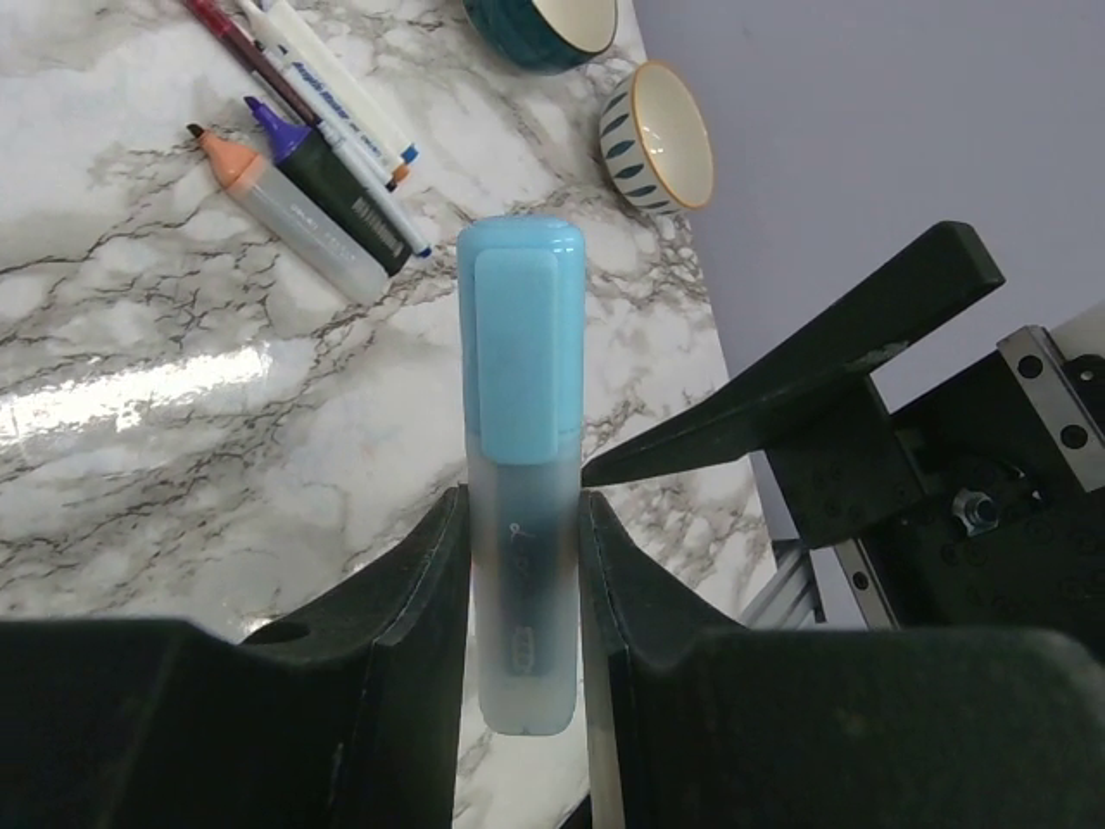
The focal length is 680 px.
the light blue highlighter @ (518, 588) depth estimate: 14.3 centimeters
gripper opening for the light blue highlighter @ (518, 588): 2.2 centimeters
